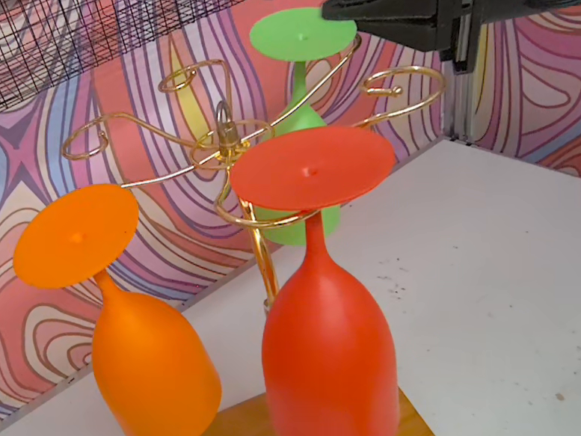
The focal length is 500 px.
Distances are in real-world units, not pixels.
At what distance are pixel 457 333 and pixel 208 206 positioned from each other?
1.153 ft

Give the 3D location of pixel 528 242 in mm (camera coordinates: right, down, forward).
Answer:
(286, 35, 718)

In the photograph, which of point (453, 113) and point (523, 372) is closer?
point (523, 372)

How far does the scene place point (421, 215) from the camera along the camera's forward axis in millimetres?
800

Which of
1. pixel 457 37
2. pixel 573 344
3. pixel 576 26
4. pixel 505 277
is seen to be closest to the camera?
pixel 457 37

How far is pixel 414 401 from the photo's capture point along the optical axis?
0.545 metres

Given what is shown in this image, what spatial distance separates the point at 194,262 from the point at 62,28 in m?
0.349

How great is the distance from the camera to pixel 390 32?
1.315 feet

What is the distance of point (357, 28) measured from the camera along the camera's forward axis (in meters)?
0.407

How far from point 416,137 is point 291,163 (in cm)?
73.7

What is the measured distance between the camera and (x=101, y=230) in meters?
0.265

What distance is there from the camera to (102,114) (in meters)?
0.587

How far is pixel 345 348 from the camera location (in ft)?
0.908

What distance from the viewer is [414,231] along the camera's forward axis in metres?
0.772

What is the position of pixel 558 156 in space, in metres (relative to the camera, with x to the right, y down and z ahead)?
(0.392, -0.081, 0.896)

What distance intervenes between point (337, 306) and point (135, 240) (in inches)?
17.89

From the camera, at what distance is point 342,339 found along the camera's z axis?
276 mm

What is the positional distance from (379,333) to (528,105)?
71.6cm

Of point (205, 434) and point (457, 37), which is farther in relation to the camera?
point (205, 434)

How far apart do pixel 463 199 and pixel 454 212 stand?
0.032 meters

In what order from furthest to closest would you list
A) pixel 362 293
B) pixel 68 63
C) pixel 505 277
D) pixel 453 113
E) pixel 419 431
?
pixel 453 113 > pixel 505 277 > pixel 68 63 > pixel 419 431 > pixel 362 293

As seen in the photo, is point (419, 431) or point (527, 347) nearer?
point (419, 431)

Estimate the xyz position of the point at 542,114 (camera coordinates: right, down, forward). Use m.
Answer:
(0.364, -0.140, 0.885)
